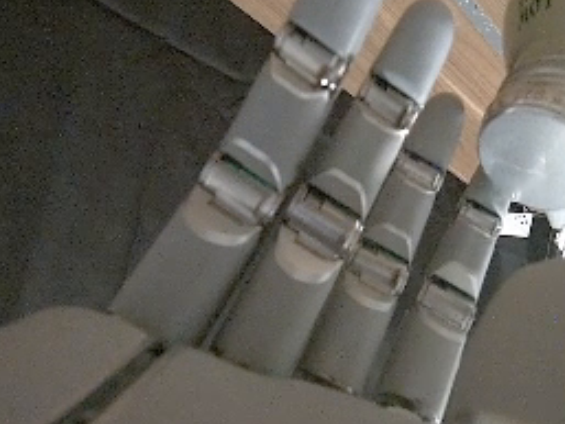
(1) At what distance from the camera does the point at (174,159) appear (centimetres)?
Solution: around 57.8 centimetres
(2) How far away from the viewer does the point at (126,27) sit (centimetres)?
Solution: around 55.8 centimetres
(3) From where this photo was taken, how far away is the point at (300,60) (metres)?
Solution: around 0.110 metres
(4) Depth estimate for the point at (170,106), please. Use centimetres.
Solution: around 57.7 centimetres
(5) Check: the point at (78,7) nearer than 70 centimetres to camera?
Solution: yes
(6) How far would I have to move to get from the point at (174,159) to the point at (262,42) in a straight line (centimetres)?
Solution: around 17.6 centimetres
